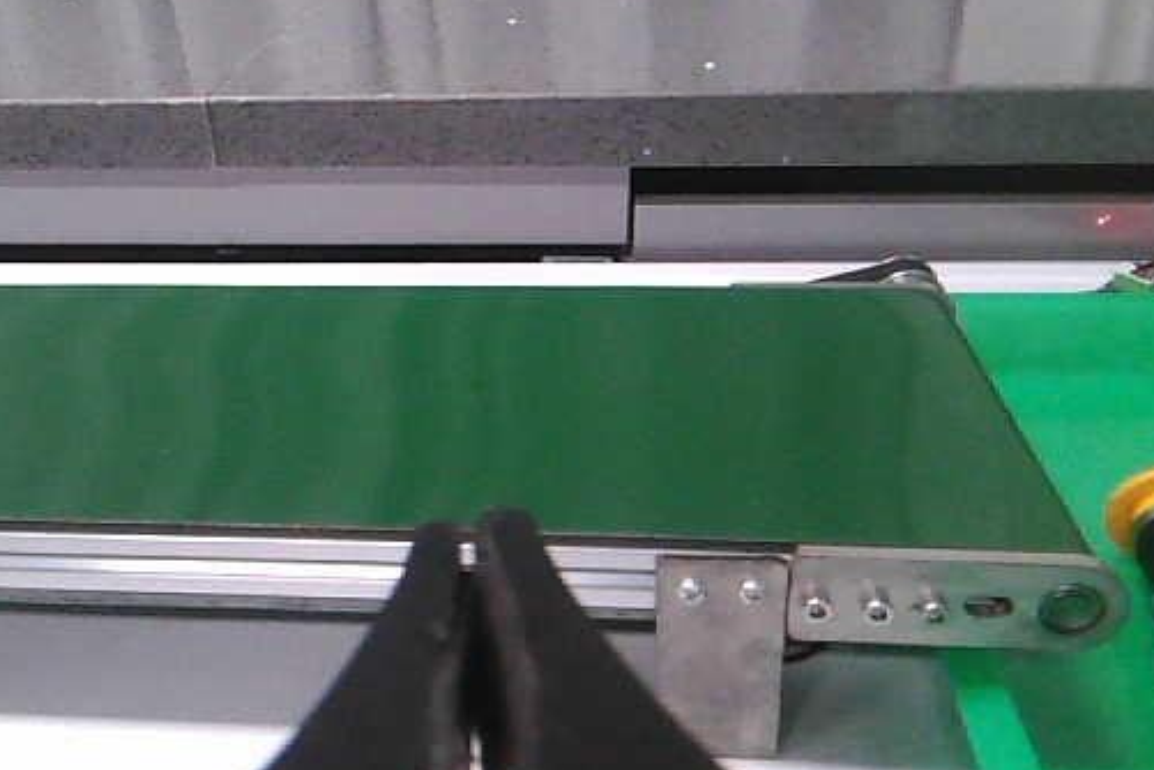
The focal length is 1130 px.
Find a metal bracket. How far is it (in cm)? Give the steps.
Pixel: (717, 602)
Edges: (659, 657), (782, 657)
Size in pixels = 782 - 659 = 123 px
True size ≈ 3.2 cm
Distance = focal length * true size / size in pixels = 1130 * 3.2 / 123 = 29.4 cm
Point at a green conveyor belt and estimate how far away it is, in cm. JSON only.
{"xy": [1102, 372], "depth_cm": 48.8}
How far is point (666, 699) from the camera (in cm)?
31.7
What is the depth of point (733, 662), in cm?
30.8
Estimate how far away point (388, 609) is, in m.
0.094
